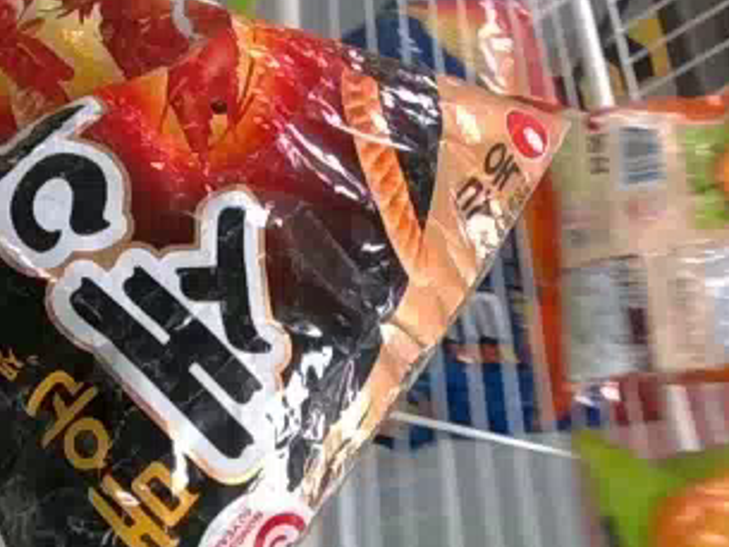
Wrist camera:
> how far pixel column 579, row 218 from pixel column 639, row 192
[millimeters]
They're about 30 mm apart.
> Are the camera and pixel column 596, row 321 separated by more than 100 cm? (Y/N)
N
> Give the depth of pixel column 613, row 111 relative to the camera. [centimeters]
Maybe 46.9 cm.
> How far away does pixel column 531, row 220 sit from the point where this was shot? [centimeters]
The depth is 48.9 cm.
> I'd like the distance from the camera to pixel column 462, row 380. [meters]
0.520 m or so.
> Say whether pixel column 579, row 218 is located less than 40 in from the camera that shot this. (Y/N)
Y
